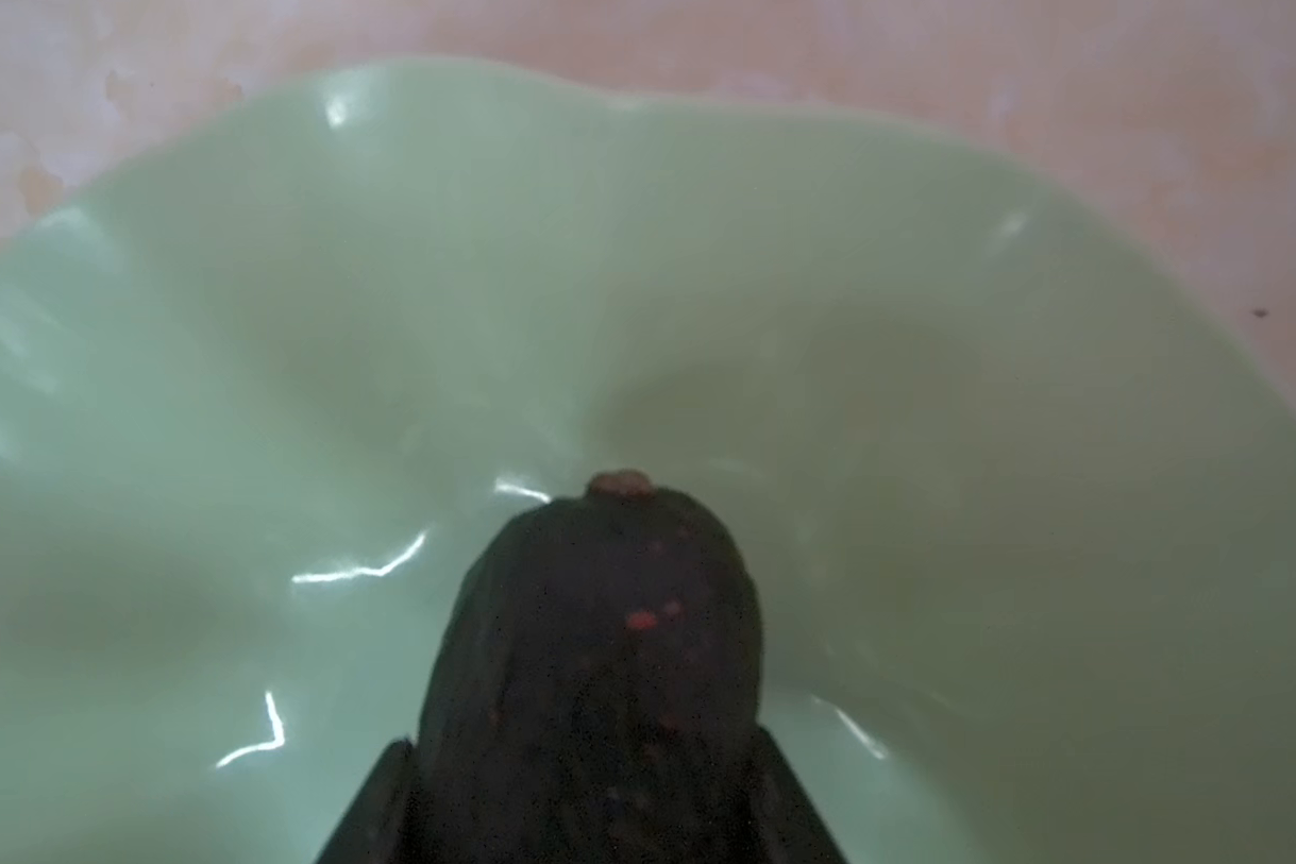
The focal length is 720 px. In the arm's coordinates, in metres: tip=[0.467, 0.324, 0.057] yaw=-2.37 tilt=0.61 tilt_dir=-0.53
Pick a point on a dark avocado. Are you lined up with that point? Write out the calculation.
Dark avocado: at (589, 667)
Going straight down, the gripper lands at: (558, 774)
Error right in the image ≈ 0.008 m
Error up in the image ≈ 0.018 m
Image right, in the arm's axes = (cos(yaw), sin(yaw)) = (cos(-2.37), sin(-2.37)) = (-0.717, -0.697)
Image up, in the arm's axes = (-sin(yaw), cos(yaw)) = (0.697, -0.717)
Move = error right × image right + error up × image up = 0.008 × (-0.717, -0.697) + 0.018 × (0.697, -0.717) = (0.007, -0.018) m
Target = tip + move = (0.467, 0.324) + (0.007, -0.018) = (0.474, 0.306) m
Distance to move = √(0.007² + (-0.018)²) = 0.019 m
Lined up (within 0.02 m)? 0.019 < 0.02, so yes
